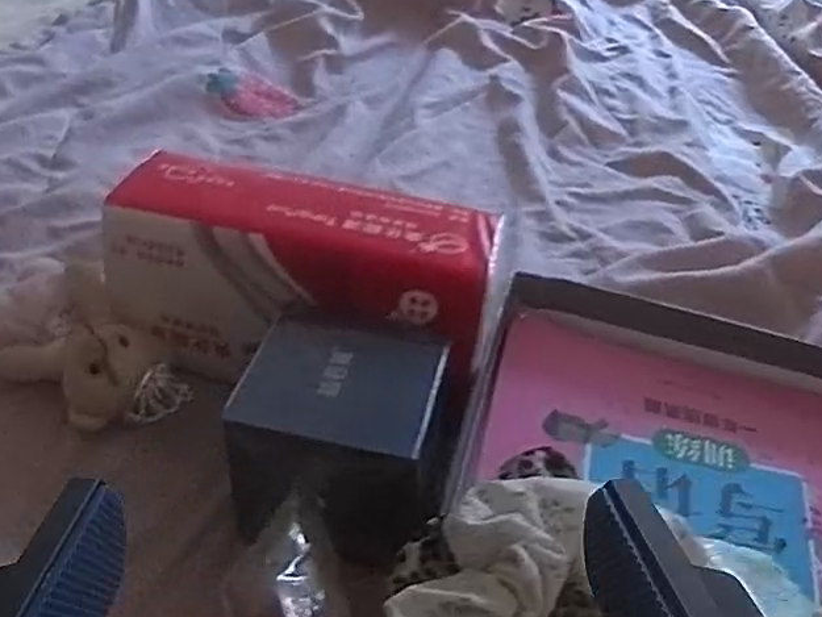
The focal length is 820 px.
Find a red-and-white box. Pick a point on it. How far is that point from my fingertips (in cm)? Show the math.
Where the fingertips would meet: pixel (368, 501), depth ~ 12.9 cm
Red-and-white box: pixel (213, 246), depth ~ 34.5 cm
Forward = object depth - fingertip depth = 34.5 - 12.9 = 21.6 cm
Right of the fingertips ~ -6.5 cm
Down from the fingertips ~ -5.0 cm
Distance = sqrt(forward**2 + right**2 + down**2) = sqrt(21.6**2 + (-6.5)**2 + (-5.0)**2) = 23.1 cm
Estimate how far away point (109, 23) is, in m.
0.675
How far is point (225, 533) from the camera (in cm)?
31.7
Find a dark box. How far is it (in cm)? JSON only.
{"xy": [337, 412], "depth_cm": 29.1}
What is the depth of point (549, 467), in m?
0.291
